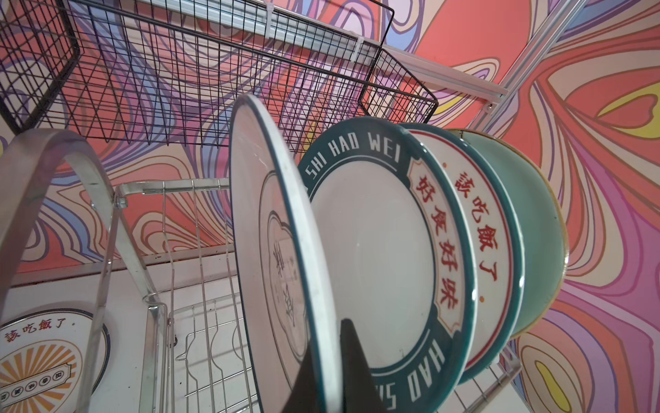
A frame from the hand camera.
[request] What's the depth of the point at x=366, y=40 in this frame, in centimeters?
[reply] 34.4 cm
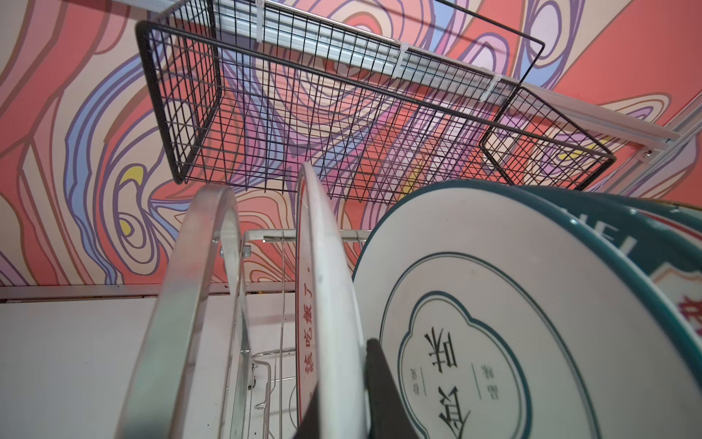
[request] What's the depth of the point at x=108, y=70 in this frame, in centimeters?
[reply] 27.4 cm
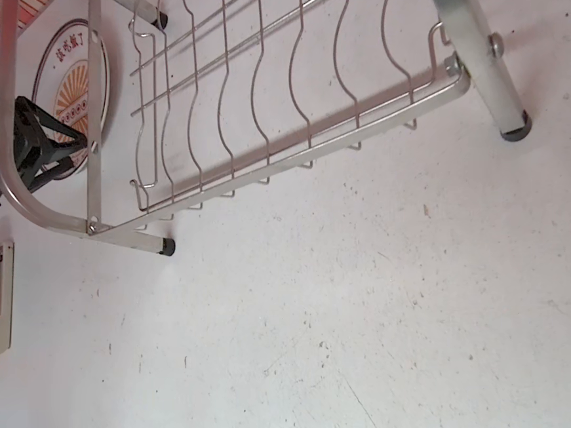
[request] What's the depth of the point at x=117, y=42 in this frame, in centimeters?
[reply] 54.9 cm
